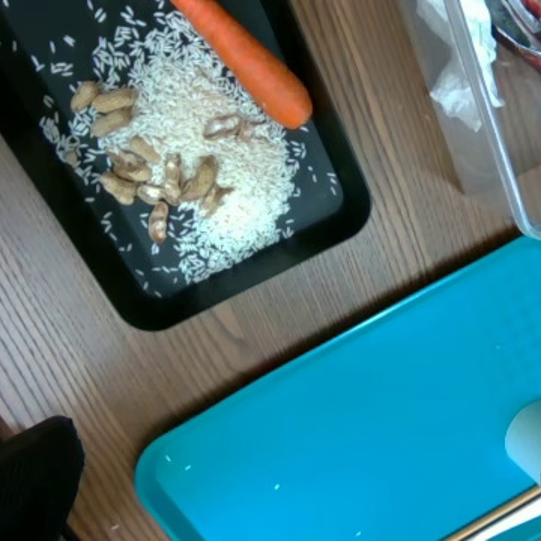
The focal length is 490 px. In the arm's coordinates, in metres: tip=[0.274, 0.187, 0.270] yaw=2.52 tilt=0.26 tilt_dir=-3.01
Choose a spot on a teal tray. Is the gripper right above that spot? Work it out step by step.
Teal tray: at (347, 451)
Going straight down, the gripper lands at: (241, 216)
Error right in the picture ≈ 0.087 m
Error up in the picture ≈ -0.211 m
Picture right, in the arm's axes = (cos(yaw), sin(yaw)) = (cos(2.52), sin(2.52)) = (-0.813, 0.582)
Picture up, in the arm's axes = (-sin(yaw), cos(yaw)) = (-0.582, -0.813)
Move = error right × picture right + error up × picture up = 0.087 × (-0.813, 0.582) + (-0.211) × (-0.582, -0.813) = (0.052, 0.222) m
Goal = tip + move = (0.274, 0.187) + (0.052, 0.222) = (0.326, 0.409) m
Distance to move = √(0.052² + 0.222²) = 0.228 m
Lined up (within 0.02 m)? 0.228 ≥ 0.02, so no
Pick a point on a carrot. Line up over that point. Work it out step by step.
Carrot: at (274, 84)
Going straight down, the gripper lands at: (241, 216)
Error right in the picture ≈ 0.022 m
Error up in the picture ≈ 0.087 m
Picture right, in the arm's axes = (cos(yaw), sin(yaw)) = (cos(2.52), sin(2.52)) = (-0.813, 0.582)
Picture up, in the arm's axes = (-sin(yaw), cos(yaw)) = (-0.582, -0.813)
Move = error right × picture right + error up × picture up = 0.022 × (-0.813, 0.582) + 0.087 × (-0.582, -0.813) = (-0.069, -0.058) m
Goal = tip + move = (0.274, 0.187) + (-0.069, -0.058) = (0.205, 0.129) m
Distance to move = √((-0.069)² + (-0.058)²) = 0.090 m
Lined up before the move (within 0.02 m)? 0.090 ≥ 0.02, so no
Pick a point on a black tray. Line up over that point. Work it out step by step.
Black tray: at (154, 298)
Going straight down, the gripper lands at: (241, 216)
Error right in the picture ≈ -0.065 m
Error up in the picture ≈ -0.060 m
Picture right, in the arm's axes = (cos(yaw), sin(yaw)) = (cos(2.52), sin(2.52)) = (-0.813, 0.582)
Picture up, in the arm's axes = (-sin(yaw), cos(yaw)) = (-0.582, -0.813)
Move = error right × picture right + error up × picture up = -0.065 × (-0.813, 0.582) + (-0.060) × (-0.582, -0.813) = (0.088, 0.011) m
Goal = tip + move = (0.274, 0.187) + (0.088, 0.011) = (0.362, 0.198) m
Distance to move = √(0.088² + 0.011²) = 0.089 m
Lined up before the move (within 0.02 m)? 0.089 ≥ 0.02, so no
